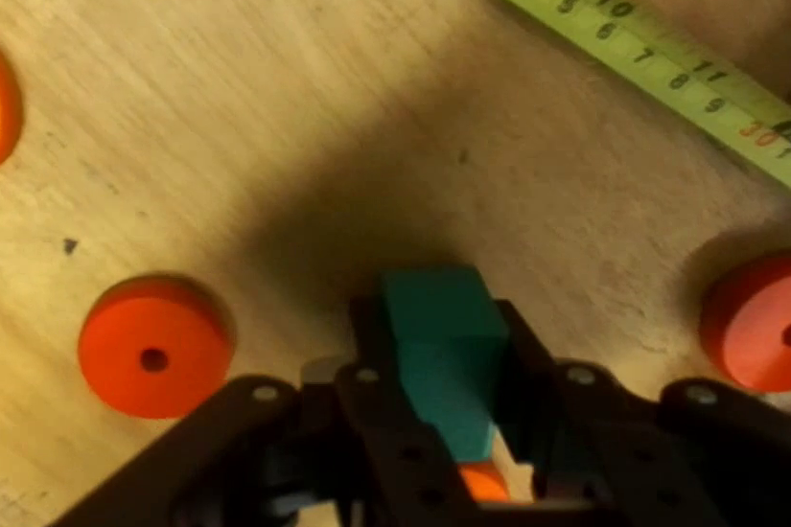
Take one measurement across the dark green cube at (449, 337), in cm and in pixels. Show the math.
Real size ≈ 4.4 cm
Edge pixels: (436, 268), (475, 463)
Size in pixels = √((475 - 436)² + (463 - 268)²) = 199 px
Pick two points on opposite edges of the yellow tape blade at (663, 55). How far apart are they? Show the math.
Real size ≈ 1.3 cm
Edge pixels: (640, 90), (677, 35)
Size in pixels = √((677 - 640)² + (90 - 35)²) = 66 px
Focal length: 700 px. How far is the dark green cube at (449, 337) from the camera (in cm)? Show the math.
Depth = focal length · real size / size in pixels = 700 · 4.4 / 199 = 15.5 cm
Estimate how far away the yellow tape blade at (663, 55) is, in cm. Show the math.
Depth = focal length · real size / size in pixels = 700 · 1.3 / 66 = 13.8 cm
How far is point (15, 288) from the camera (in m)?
0.172
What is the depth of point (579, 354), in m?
0.182
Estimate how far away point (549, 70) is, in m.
0.151
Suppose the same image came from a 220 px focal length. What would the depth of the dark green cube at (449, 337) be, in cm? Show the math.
Depth = focal length · real size / size in pixels = 220 · 4.4 / 199 = 4.9 cm
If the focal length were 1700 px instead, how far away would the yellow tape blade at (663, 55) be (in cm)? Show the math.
Depth = focal length · real size / size in pixels = 1700 · 1.3 / 66 = 33.5 cm
